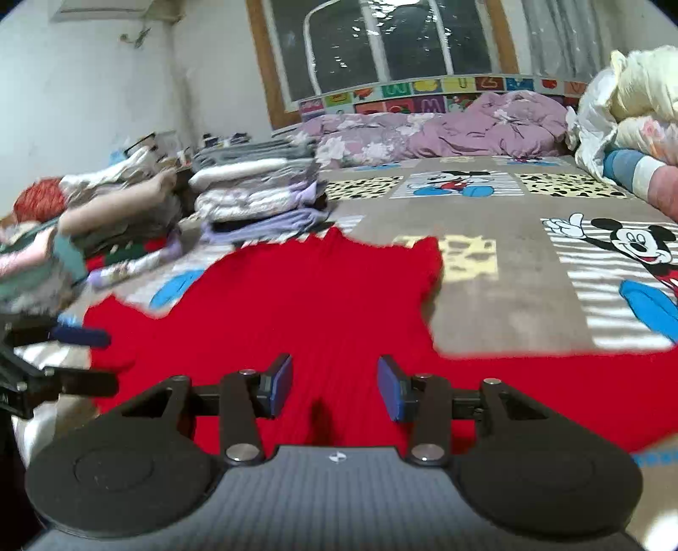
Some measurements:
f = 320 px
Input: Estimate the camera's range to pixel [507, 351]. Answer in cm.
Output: Roughly 20 cm.
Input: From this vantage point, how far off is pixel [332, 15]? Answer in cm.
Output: About 134 cm from the camera.
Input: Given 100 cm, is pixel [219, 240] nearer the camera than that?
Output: yes
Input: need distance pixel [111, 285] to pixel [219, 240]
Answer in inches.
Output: Just about 10 in.
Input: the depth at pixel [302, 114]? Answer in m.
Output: The camera is 1.69 m from pixel [302, 114].
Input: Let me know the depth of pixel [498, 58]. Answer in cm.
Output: 120 cm from the camera.
